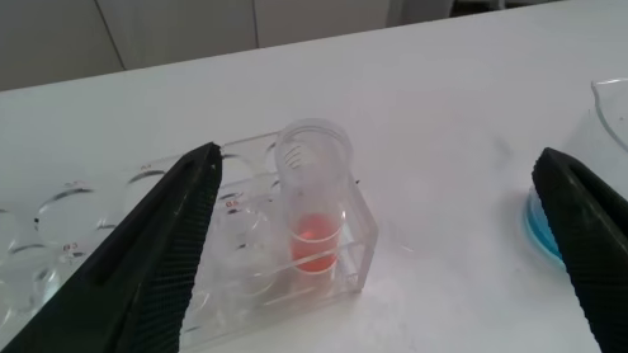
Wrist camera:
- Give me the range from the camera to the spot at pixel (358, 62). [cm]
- 37.7 cm
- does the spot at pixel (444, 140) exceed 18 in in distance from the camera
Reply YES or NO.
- NO
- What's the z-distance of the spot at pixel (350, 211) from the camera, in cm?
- 20.2 cm
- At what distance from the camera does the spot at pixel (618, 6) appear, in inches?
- 17.9 in
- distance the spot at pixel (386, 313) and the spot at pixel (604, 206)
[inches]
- 6.7 in
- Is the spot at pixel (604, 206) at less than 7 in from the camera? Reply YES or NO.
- YES
